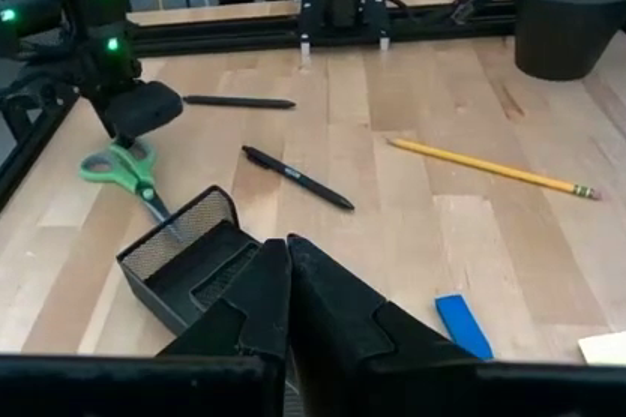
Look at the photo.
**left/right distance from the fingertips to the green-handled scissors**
Maybe 15.0 cm to the left.

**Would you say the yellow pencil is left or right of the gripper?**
Looks like right.

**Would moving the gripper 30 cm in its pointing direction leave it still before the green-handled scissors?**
yes

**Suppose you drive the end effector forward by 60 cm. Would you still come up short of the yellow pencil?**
no

